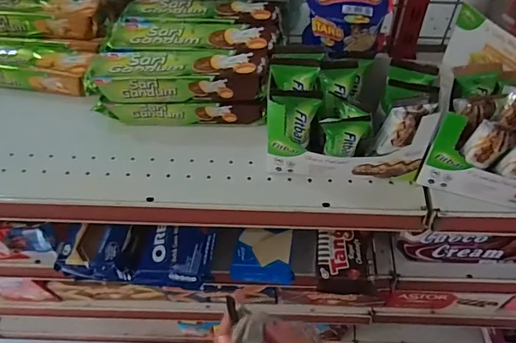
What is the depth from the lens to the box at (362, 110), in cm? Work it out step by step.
Edge pixels: (265, 115), (439, 115)
Physical size parallel to the image plane ≈ 19.9 cm
Size in pixels = 439 - 265 = 174 px
Focal length ≈ 410 px
Distance from the camera = focal length · physical size / size in pixels = 410 · 19.9 / 174 = 46.9 cm
